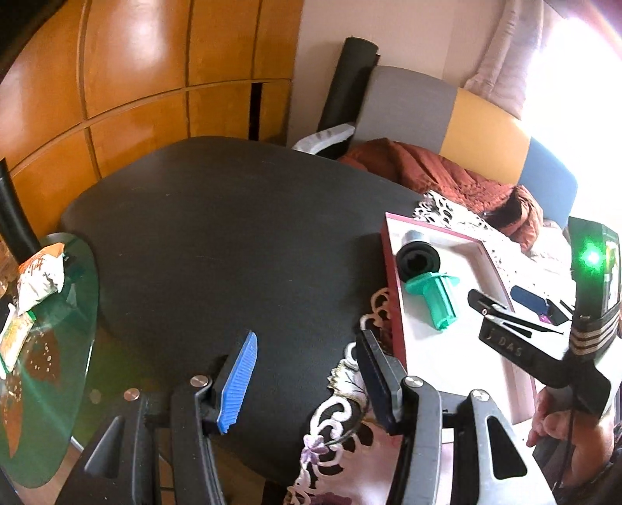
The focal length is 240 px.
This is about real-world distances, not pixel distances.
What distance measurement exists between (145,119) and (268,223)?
2.110 feet

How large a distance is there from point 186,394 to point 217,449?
0.418ft

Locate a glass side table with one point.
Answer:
(43,330)

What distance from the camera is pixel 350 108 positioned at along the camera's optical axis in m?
0.904

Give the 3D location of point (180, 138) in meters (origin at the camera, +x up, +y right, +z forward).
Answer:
(0.491, -0.462, 0.695)

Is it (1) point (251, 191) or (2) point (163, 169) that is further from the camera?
(2) point (163, 169)

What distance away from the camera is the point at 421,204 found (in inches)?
17.18

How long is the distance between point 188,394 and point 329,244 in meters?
0.272

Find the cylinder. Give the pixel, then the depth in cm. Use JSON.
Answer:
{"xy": [418, 258], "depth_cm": 26.0}

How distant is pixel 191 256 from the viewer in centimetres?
27.6

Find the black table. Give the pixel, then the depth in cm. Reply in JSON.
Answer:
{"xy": [218, 241], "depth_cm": 29.8}

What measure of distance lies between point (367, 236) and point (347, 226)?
1.37 inches

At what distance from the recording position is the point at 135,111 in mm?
465

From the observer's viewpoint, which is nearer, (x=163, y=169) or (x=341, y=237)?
(x=341, y=237)

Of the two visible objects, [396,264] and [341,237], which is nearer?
[396,264]

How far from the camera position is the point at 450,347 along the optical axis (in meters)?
0.221

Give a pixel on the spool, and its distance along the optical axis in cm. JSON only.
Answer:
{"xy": [435, 297], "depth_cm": 23.9}

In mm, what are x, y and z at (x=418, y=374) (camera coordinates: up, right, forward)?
(-100, 109, 198)

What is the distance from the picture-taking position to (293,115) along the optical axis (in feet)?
4.077

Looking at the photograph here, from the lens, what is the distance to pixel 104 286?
0.228 m

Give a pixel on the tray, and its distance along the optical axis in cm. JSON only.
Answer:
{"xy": [393, 272], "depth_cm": 25.7}

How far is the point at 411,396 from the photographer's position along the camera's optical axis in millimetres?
70
